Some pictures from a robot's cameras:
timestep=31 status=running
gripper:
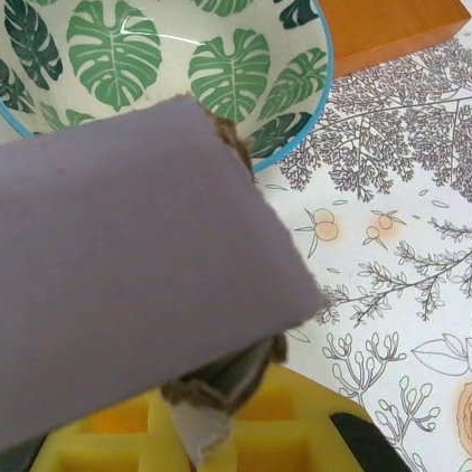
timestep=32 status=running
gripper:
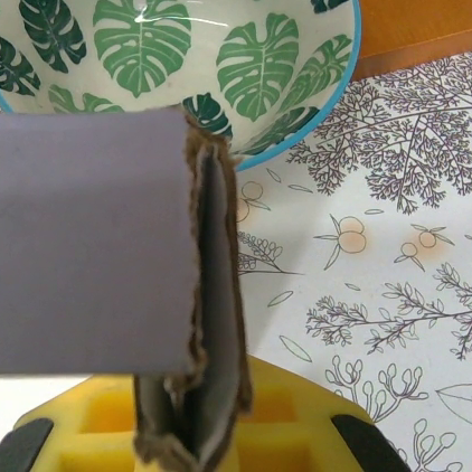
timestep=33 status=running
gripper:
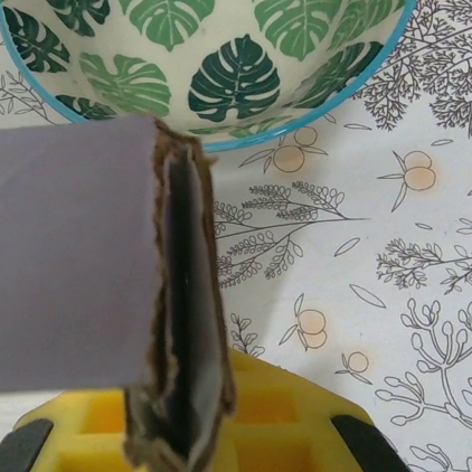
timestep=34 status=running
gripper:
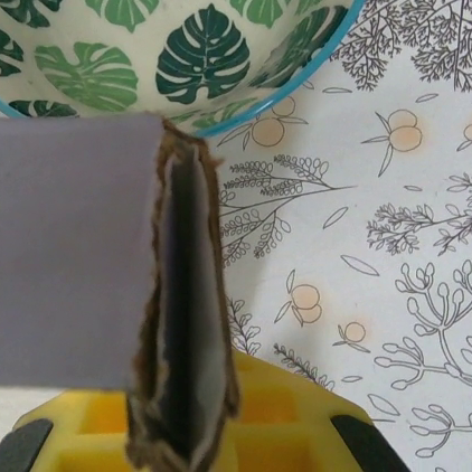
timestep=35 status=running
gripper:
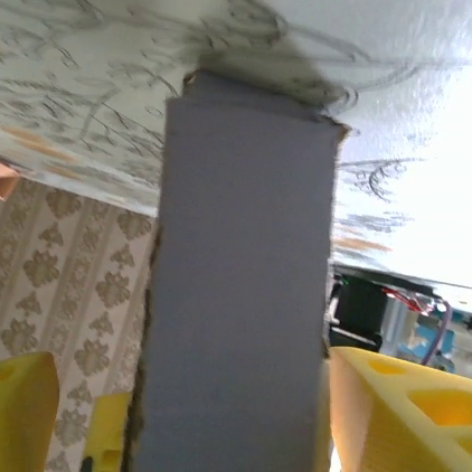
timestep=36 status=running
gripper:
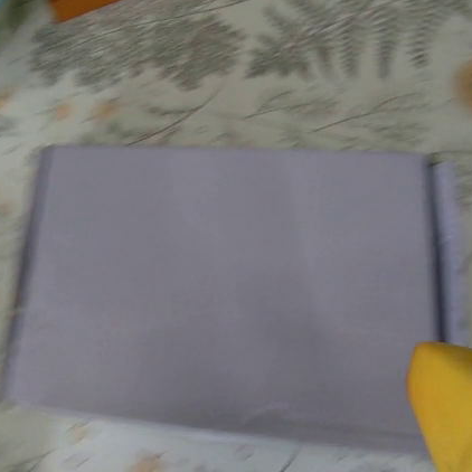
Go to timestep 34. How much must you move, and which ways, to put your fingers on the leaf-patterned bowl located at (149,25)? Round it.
left 1 in; up 2 in; forward 4 in
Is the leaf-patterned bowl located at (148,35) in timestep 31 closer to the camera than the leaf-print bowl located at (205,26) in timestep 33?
no
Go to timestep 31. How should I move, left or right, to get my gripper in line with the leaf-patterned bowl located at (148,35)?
left
